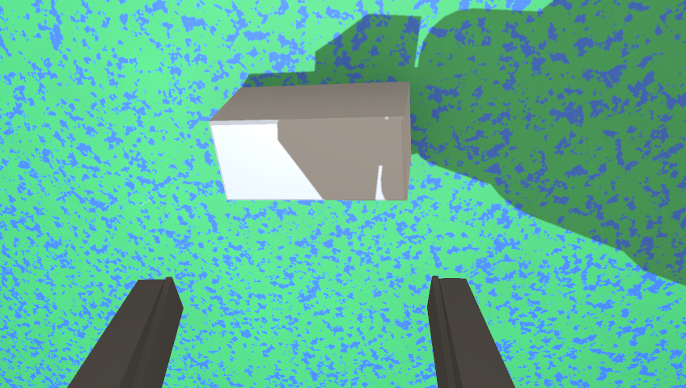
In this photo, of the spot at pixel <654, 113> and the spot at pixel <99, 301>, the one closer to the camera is the spot at pixel <654, 113>.
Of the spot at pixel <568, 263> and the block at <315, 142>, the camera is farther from the spot at pixel <568, 263>.
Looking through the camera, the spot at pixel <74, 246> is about 31 centimetres away.
